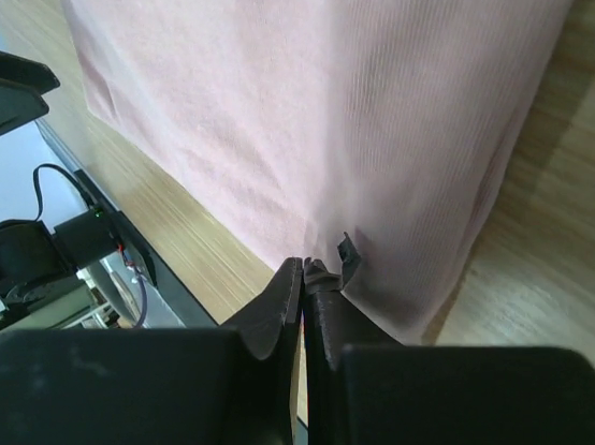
How far is the point at (303, 251) from me, looking through this camera (inches)? Digits only.

6.5

Roughly how much farther back than the point at (475, 158) is the point at (206, 54) (inches)? Digits only.

2.5

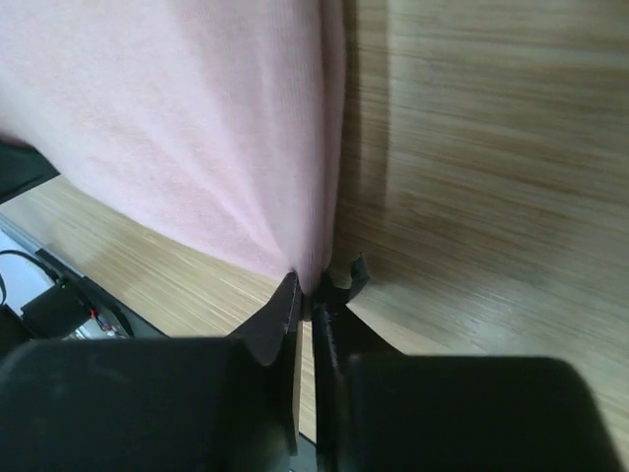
How far is the point at (455, 151) from me, looking through this camera (inches)? Digits only.

3.4

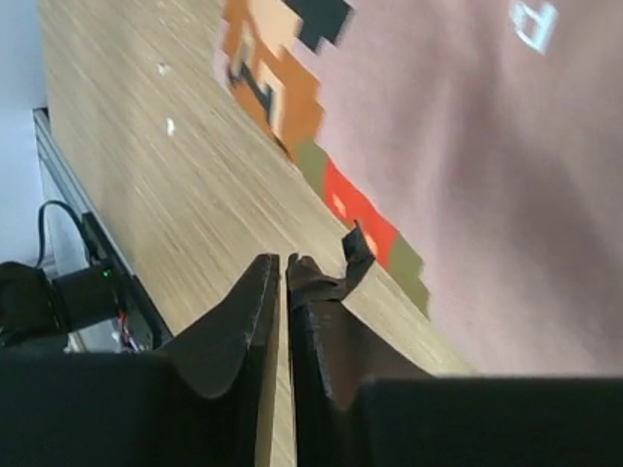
How far is the point at (549, 265) from me, looking through this camera (inches)? Digits only.

6.0

